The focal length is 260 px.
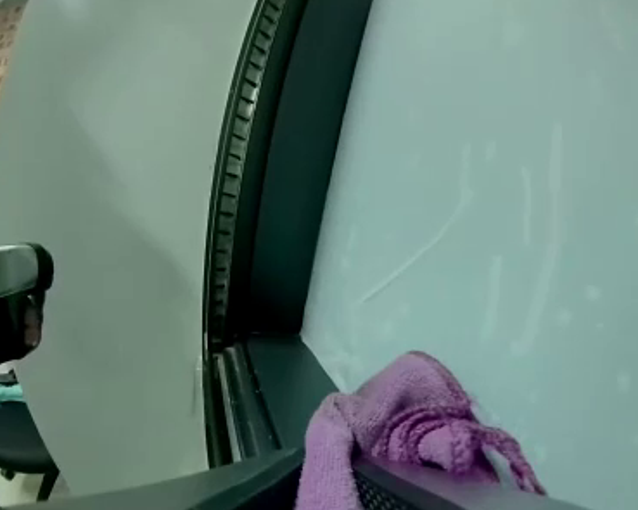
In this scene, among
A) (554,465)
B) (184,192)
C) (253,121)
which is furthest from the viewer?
(184,192)

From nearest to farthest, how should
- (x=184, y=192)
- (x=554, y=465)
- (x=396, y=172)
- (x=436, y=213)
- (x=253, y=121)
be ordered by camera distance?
(x=554, y=465) → (x=436, y=213) → (x=396, y=172) → (x=253, y=121) → (x=184, y=192)

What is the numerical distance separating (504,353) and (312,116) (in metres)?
0.216

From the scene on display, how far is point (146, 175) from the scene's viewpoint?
10.06 inches

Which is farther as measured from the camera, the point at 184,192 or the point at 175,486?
the point at 184,192

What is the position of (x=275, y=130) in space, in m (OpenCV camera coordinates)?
(-0.034, -0.100, 0.208)

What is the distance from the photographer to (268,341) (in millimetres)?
227

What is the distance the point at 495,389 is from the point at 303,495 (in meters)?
0.081

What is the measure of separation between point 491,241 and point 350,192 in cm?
12.1

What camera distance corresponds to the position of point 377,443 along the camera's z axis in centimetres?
8.6

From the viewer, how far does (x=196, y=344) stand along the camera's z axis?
1.002ft

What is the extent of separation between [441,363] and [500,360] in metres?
0.028

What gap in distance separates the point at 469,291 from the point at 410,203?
0.059 meters

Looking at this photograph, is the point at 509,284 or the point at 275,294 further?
the point at 275,294

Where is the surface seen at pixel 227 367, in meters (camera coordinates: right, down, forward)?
(-0.074, 0.085, 0.187)

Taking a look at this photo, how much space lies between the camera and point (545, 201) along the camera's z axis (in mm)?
72

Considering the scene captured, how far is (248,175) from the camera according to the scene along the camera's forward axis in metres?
0.206

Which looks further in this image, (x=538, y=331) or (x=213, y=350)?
(x=213, y=350)

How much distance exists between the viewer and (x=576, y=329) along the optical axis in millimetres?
55

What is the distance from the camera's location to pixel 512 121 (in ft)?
0.282

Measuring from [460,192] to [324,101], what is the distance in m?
0.160

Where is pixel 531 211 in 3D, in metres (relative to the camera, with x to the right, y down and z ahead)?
(0.072, -0.019, 0.076)

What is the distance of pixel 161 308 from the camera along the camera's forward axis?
0.285 metres
